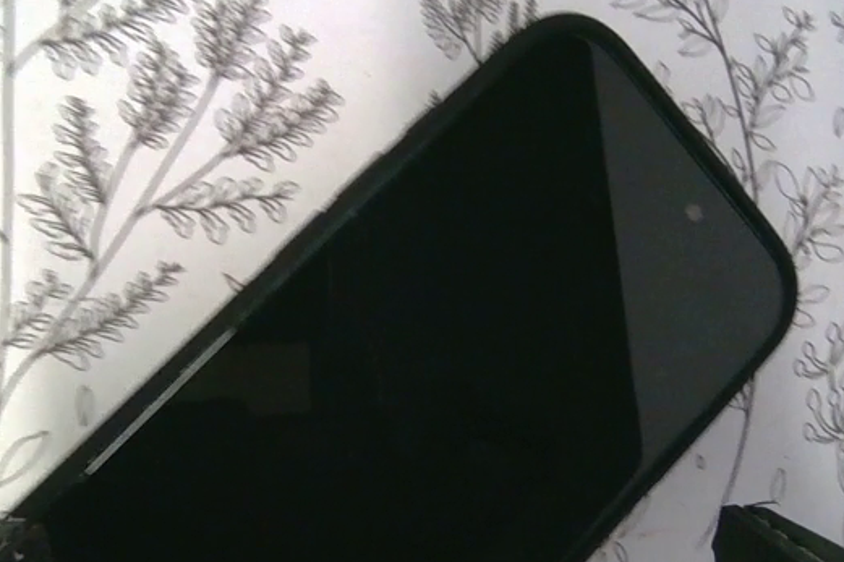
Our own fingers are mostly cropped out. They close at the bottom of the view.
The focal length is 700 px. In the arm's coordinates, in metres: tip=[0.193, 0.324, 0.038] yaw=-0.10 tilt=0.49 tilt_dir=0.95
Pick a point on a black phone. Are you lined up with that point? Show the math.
Black phone: pixel (415, 400)
Going straight down, the gripper lands at: (353, 500)
Gap right in the image ≈ 0.011 m
Gap up in the image ≈ 0.017 m
Image right, in the arm's axes = (cos(yaw), sin(yaw)) = (cos(-0.10), sin(-0.10)) = (0.995, -0.100)
Image up, in the arm's axes = (-sin(yaw), cos(yaw)) = (0.100, 0.995)
Move = gap right × image right + gap up × image up = 0.011 × (0.995, -0.100) + 0.017 × (0.100, 0.995) = (0.013, 0.016) m
New position = tip + move = (0.193, 0.324) + (0.013, 0.016) = (0.206, 0.340) m
Distance to move = √(0.013² + 0.016²) = 0.021 m
Lined up (within 0.02 m)? 0.021 ≥ 0.02, so no
